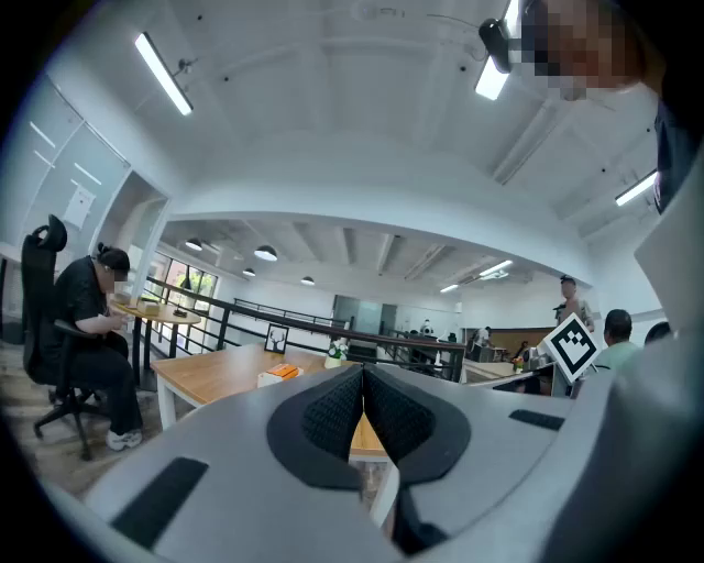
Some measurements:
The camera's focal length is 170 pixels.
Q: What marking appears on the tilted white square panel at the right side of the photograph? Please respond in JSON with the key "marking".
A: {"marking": "a black-and-white fiducial marker pattern"}
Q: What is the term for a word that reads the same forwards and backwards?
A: A word that reads the same forwards and backwards is called a palindrome.
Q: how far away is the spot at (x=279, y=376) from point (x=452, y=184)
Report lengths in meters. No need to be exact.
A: About 2.7 m.
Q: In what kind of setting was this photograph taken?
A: The photograph was taken inside a bright, open office-like space with white walls and a high ceiling.
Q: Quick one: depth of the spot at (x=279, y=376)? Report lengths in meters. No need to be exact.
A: Depth: 0.6 m.
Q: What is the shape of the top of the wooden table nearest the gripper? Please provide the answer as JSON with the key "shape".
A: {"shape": "rectangular"}
